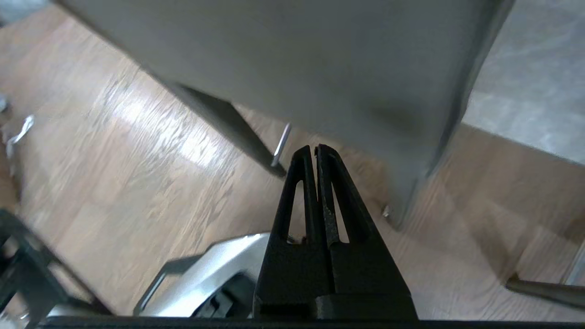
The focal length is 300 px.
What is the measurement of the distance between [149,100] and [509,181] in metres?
1.150

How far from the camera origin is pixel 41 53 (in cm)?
139.6

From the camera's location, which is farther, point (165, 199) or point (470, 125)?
point (165, 199)

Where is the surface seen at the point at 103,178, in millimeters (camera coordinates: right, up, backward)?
(-720, -46, -1096)

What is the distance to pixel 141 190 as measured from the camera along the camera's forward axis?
1019 mm

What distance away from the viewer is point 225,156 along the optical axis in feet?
3.038

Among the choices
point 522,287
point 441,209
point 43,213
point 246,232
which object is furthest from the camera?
point 43,213

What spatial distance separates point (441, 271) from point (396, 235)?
12.2 centimetres

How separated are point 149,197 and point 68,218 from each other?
1.343 feet

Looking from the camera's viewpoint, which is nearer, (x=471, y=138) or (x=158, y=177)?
(x=471, y=138)

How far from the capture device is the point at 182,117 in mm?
1019

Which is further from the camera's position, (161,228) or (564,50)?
(161,228)

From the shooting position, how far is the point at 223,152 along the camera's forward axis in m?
0.932

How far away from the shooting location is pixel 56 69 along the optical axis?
133.2cm

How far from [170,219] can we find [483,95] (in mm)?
968

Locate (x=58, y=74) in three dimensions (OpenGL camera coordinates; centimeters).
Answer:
(-107.9, 41.6, -131.9)

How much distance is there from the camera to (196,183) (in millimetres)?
949

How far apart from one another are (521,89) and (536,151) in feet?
0.508

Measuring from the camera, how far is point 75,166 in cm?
116.8

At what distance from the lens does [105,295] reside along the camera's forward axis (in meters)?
0.979

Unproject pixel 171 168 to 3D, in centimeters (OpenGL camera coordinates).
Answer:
(-42.2, -0.9, -99.5)

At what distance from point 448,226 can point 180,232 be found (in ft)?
2.520

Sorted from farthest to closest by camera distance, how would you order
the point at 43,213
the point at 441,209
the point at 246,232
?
the point at 43,213 → the point at 246,232 → the point at 441,209
